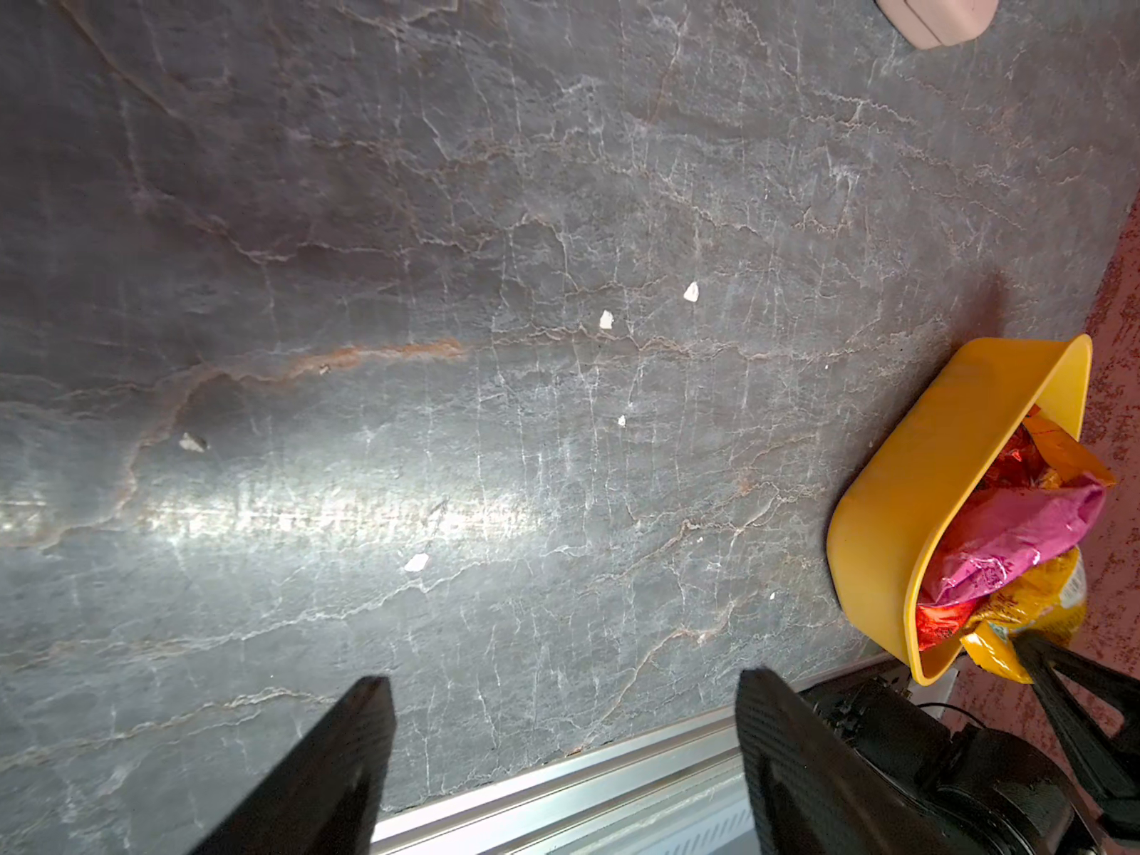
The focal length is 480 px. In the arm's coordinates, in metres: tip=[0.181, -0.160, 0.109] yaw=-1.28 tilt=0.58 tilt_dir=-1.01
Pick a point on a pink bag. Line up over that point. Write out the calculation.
Pink bag: at (1015, 526)
Going straight down, the gripper lands at: (420, 496)
Offset right in the image ≈ 0.324 m
Offset up in the image ≈ -0.069 m
Image right, in the arm's axes = (cos(yaw), sin(yaw)) = (cos(-1.28), sin(-1.28)) = (0.287, -0.958)
Image up, in the arm's axes = (-sin(yaw), cos(yaw)) = (0.958, 0.287)
Move = offset right × image right + offset up × image up = 0.324 × (0.287, -0.958) + (-0.069) × (0.958, 0.287) = (0.027, -0.330) m
New position = tip + move = (0.181, -0.160) + (0.027, -0.330) = (0.208, -0.490) m
Length of the move = √(0.027² + (-0.330)²) = 0.331 m
Lined up before the move (within 0.02 m)? 0.331 ≥ 0.02, so no
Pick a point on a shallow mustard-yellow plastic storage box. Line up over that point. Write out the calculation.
Shallow mustard-yellow plastic storage box: at (901, 503)
Going straight down, the gripper lands at: (420, 496)
Offset right in the image ≈ 0.284 m
Offset up in the image ≈ -0.062 m
Image right, in the arm's axes = (cos(yaw), sin(yaw)) = (cos(-1.28), sin(-1.28)) = (0.287, -0.958)
Image up, in the arm's axes = (-sin(yaw), cos(yaw)) = (0.958, 0.287)
Move = offset right × image right + offset up × image up = 0.284 × (0.287, -0.958) + (-0.062) × (0.958, 0.287) = (0.022, -0.290) m
New position = tip + move = (0.181, -0.160) + (0.022, -0.290) = (0.203, -0.450) m
Length of the move = √(0.022² + (-0.290)²) = 0.291 m
Lined up before the move (within 0.02 m)? 0.291 ≥ 0.02, so no
